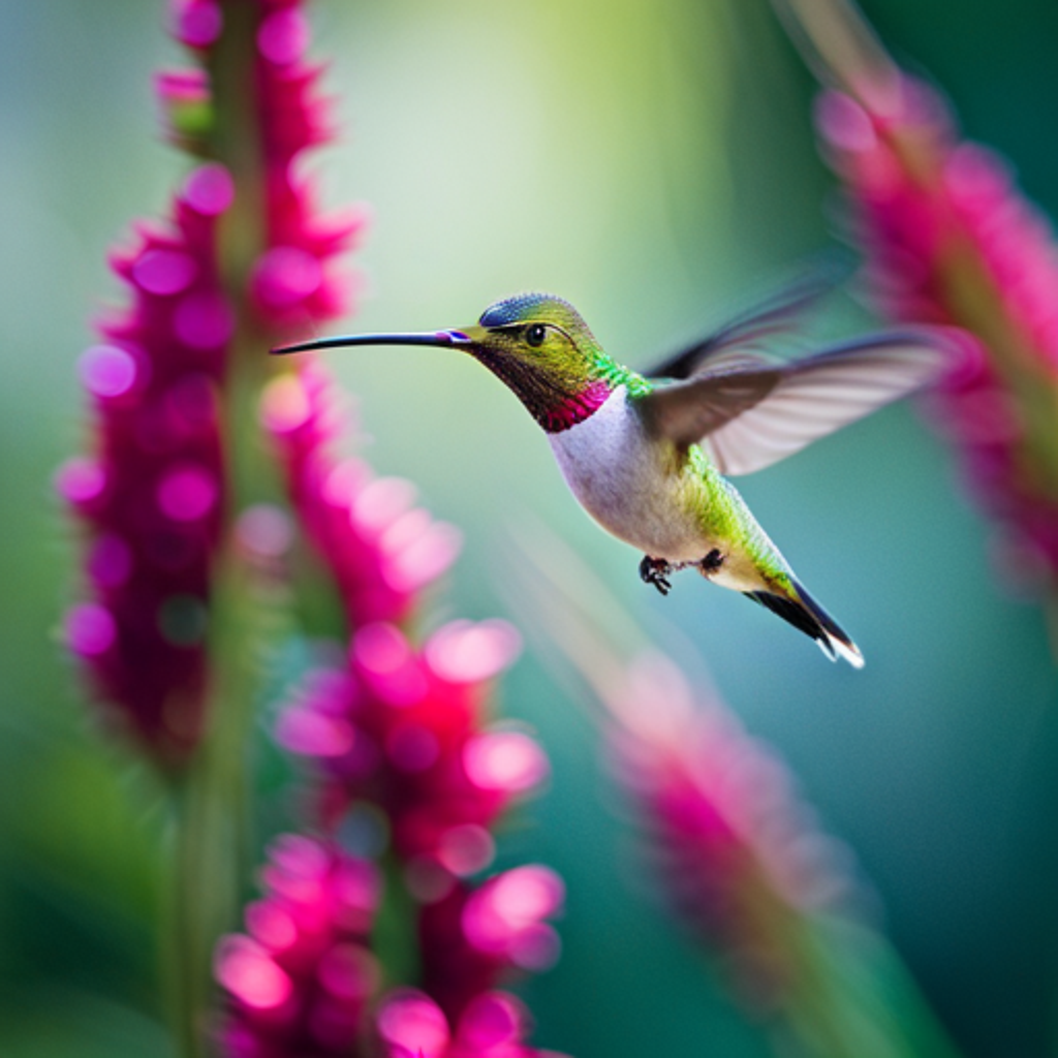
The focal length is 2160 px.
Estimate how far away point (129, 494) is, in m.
0.331
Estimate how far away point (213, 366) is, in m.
0.323
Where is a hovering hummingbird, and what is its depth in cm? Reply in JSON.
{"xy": [689, 428], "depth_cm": 27.3}
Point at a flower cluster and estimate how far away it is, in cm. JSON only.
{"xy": [412, 738], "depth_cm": 32.9}
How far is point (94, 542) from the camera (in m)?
0.337
